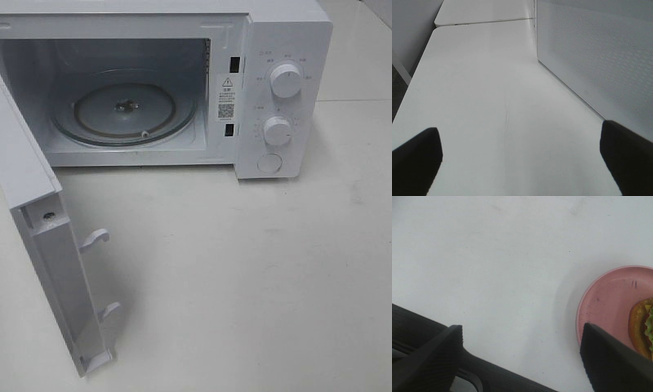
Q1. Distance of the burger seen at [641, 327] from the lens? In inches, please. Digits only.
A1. 12

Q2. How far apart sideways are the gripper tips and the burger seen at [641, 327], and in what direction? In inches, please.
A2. 7 right

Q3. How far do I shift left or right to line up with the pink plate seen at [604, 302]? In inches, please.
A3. 6 right

